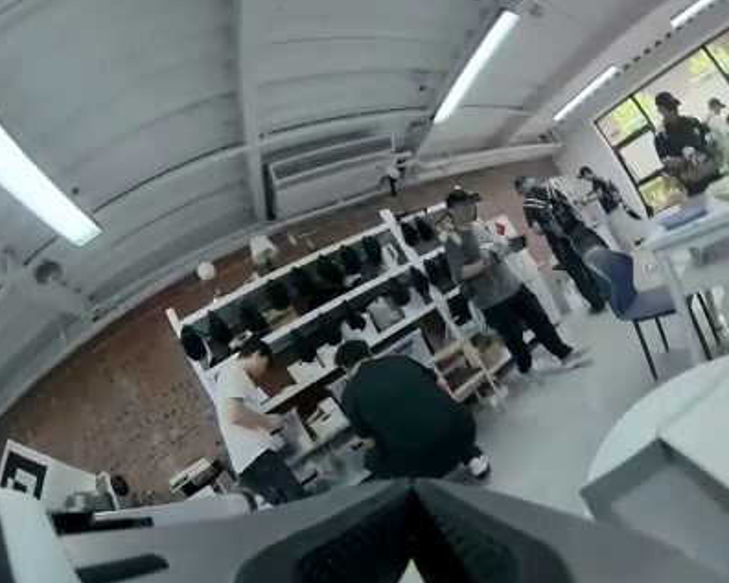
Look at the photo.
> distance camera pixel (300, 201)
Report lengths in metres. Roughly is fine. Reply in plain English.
The range from the camera to pixel (300, 201) is 2.85 metres.
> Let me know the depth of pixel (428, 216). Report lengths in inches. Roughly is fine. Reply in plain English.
Looking through the camera, pixel (428, 216) is about 110 inches away.
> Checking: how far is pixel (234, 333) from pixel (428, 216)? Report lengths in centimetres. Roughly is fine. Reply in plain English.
distance from pixel (234, 333) to pixel (428, 216) is roughly 211 centimetres
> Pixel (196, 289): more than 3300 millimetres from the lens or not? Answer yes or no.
no
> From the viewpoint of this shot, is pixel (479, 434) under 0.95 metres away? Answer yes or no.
no
